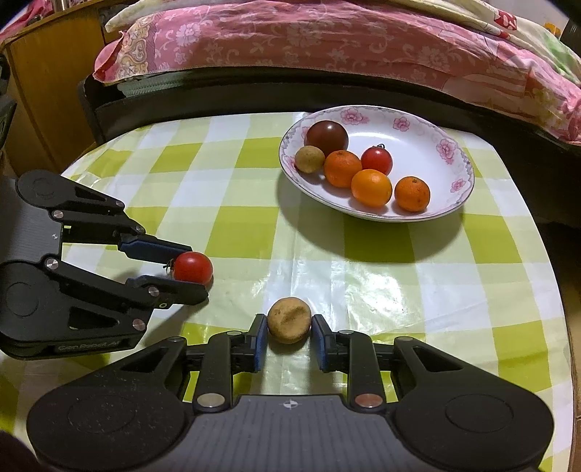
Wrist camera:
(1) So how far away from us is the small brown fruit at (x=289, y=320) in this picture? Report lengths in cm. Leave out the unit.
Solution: 14.0
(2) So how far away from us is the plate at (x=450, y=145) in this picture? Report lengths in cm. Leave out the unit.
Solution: 22.9
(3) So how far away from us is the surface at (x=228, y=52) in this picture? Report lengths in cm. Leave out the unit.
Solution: 27.6
